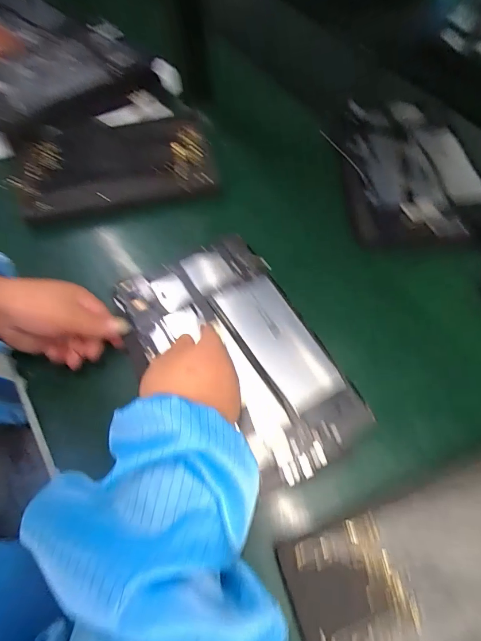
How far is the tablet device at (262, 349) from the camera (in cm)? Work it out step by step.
Endpoints: (165, 267), (313, 477)
Actual size ≈ 24.2 cm
Apparent size = √((313 − 165)² + (477 − 267)²) = 257 px
Focal length ≈ 360 px
Depth = focal length × actual size ÷ apparent size = 360 × 24.2 ÷ 257 = 33.9 cm
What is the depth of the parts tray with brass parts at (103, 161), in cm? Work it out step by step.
Endpoints: (12, 179), (209, 144)
Actual size ≈ 26.7 cm
Apparent size = √((209 − 12)² + (179 − 144)²) = 200 px
Depth = focal length × actual size ÷ apparent size = 360 × 26.7 ÷ 200 = 48.1 cm
